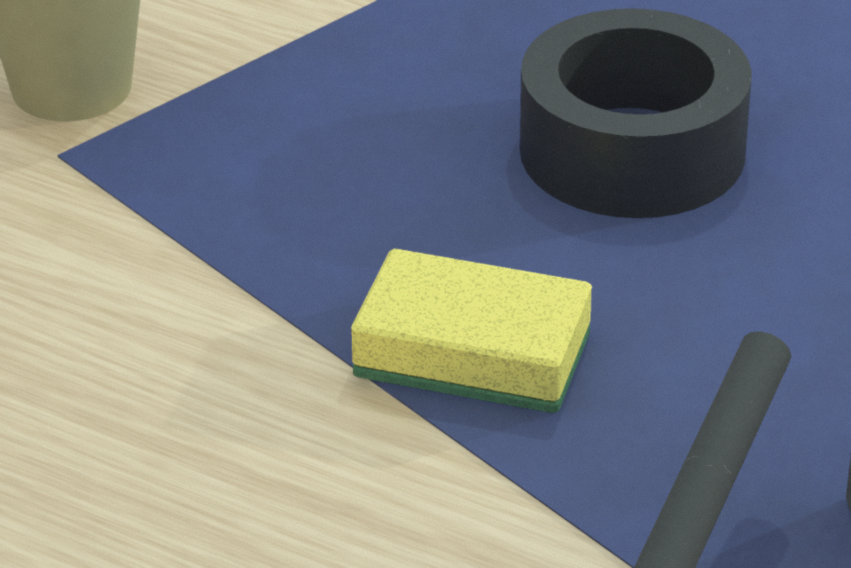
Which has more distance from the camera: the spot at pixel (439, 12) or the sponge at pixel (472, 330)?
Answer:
spot at pixel (439, 12)
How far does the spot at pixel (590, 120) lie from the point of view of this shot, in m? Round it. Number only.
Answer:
1.3
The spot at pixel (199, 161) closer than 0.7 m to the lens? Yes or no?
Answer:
no
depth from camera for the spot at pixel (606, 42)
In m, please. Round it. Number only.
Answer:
1.4
